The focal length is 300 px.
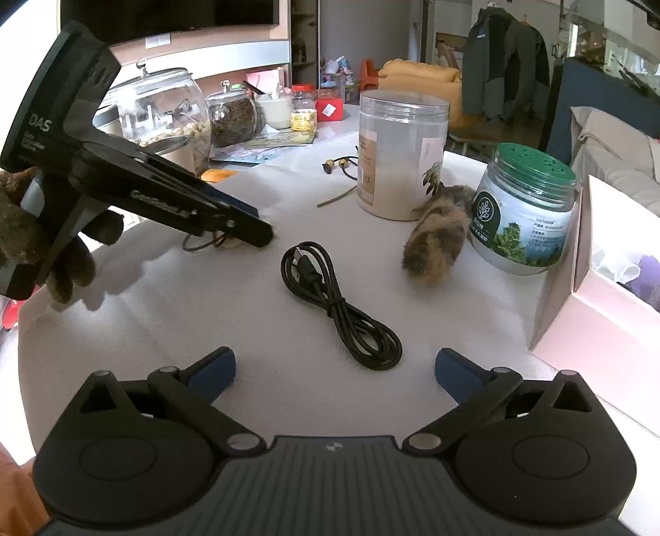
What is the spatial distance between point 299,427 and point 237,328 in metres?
0.070

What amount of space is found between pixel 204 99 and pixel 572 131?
188.5 cm

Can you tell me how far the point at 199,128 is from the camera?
0.569 meters

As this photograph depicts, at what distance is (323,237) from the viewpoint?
237mm

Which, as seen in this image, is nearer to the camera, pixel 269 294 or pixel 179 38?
pixel 269 294

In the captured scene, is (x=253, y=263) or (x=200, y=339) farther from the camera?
(x=253, y=263)

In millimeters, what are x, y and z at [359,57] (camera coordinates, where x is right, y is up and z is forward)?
(303, 2751, 3147)

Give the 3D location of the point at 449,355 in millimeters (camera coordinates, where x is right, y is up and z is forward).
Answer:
(48, -33, 119)

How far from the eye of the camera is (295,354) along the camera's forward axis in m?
0.159

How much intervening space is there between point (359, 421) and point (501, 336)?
0.327 ft

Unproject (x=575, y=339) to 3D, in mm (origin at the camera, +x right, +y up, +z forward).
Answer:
(130, -34, 126)

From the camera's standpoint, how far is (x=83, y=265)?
0.499 feet

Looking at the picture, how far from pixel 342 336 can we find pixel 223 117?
0.787 meters

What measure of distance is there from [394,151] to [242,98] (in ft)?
2.402

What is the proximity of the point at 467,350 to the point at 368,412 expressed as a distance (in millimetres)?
67

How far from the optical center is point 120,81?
1.106 m

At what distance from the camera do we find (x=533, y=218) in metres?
0.170

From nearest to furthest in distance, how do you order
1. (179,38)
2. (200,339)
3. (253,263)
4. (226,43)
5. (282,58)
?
(200,339) < (253,263) < (179,38) < (226,43) < (282,58)

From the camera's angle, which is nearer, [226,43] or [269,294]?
[269,294]

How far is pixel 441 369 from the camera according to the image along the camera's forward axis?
0.127m

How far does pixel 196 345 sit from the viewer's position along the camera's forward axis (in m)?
0.161

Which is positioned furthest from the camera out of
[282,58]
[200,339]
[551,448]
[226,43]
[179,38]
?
[282,58]

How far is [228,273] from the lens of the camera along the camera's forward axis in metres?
0.206
